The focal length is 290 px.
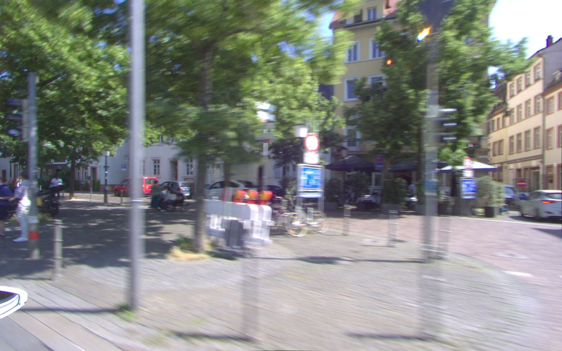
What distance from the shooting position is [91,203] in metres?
17.8

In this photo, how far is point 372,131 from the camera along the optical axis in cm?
1465

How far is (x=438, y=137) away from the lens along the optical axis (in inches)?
217

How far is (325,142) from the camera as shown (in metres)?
16.6

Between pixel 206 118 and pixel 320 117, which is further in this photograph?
pixel 320 117

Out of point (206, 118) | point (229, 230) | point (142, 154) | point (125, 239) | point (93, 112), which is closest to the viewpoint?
point (142, 154)

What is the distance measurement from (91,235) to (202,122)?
16.3ft

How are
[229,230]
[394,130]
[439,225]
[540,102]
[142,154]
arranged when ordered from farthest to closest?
[540,102]
[394,130]
[439,225]
[229,230]
[142,154]

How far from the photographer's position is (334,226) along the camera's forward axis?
34.3 ft

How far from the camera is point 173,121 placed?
17.6 feet

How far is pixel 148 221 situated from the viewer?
10.4 m

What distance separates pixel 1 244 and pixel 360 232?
31.2 feet

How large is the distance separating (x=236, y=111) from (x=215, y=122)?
1613 millimetres

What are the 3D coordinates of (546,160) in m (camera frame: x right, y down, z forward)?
(25.49, -1.92, 27.60)

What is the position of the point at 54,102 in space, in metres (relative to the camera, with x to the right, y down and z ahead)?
(-7.98, -2.65, 10.12)

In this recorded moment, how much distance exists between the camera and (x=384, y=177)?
77.3ft

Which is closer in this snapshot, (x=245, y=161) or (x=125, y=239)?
(x=245, y=161)

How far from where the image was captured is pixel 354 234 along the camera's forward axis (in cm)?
918

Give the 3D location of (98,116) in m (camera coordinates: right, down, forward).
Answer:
(-7.90, -2.66, 12.39)

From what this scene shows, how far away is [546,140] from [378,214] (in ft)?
81.2

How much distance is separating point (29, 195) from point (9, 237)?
1.25 meters

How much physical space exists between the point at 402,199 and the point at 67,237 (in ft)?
47.4

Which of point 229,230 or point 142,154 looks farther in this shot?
point 229,230
